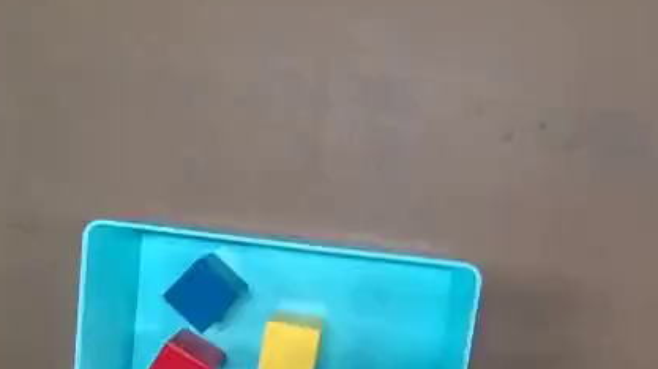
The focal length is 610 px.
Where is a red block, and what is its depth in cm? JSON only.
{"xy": [186, 363], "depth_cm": 54.6}
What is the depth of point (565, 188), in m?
0.59
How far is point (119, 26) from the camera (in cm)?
55.7
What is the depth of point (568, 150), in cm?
58.2
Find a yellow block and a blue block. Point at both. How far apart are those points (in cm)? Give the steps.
Yellow block: pixel (292, 336), depth ≈ 54.8 cm
Blue block: pixel (207, 289), depth ≈ 53.9 cm
Gap across the image ≈ 8.6 cm
Depth gap = 54.8 - 53.9 = 0.9 cm
Straight-line distance = sqrt(gap across the image^2 + depth gap^2) = sqrt(8.6^2 + 0.9^2) = 8.6 cm
